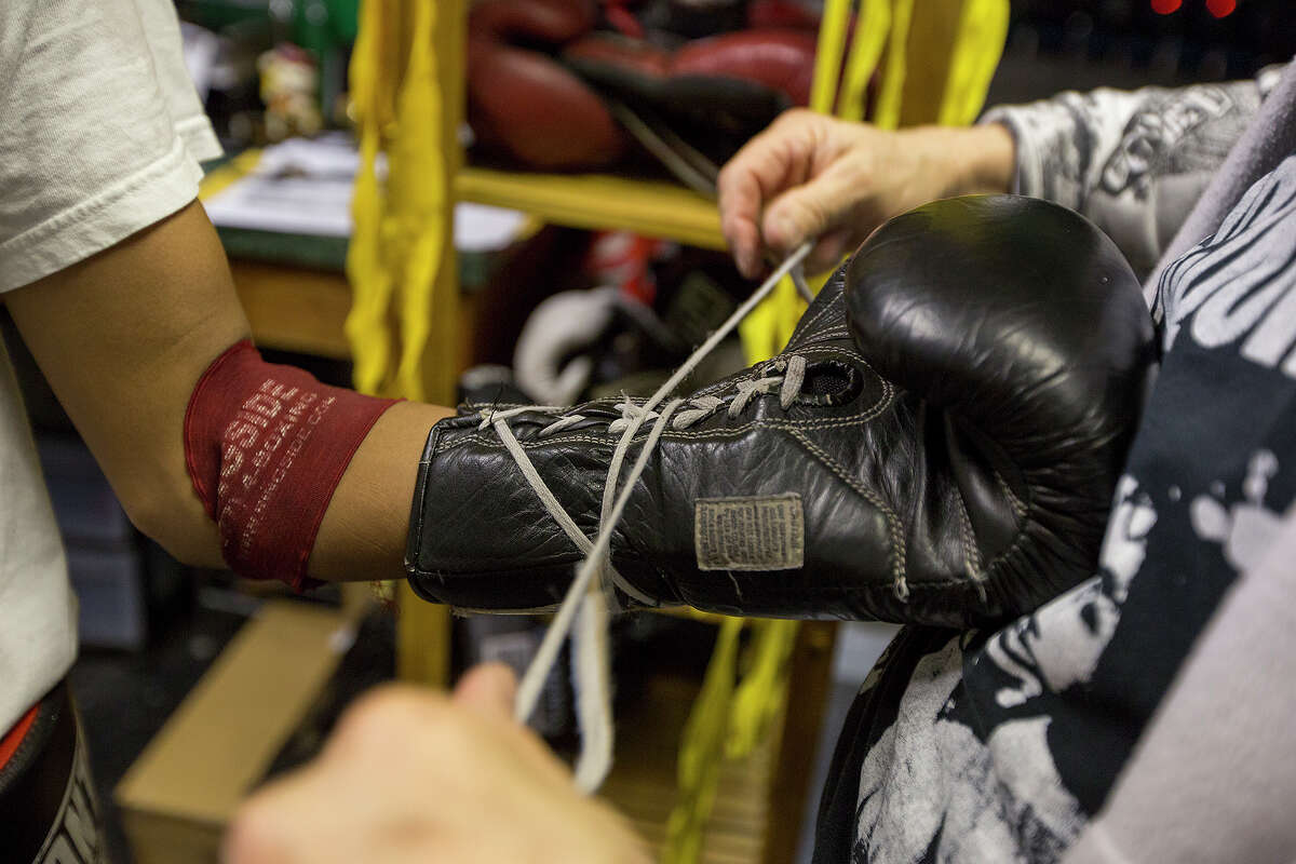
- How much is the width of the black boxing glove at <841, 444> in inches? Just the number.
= 5
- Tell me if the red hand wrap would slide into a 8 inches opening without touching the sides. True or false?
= True.
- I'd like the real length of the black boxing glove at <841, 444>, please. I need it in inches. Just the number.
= 12
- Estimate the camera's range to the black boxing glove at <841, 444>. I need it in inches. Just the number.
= 21
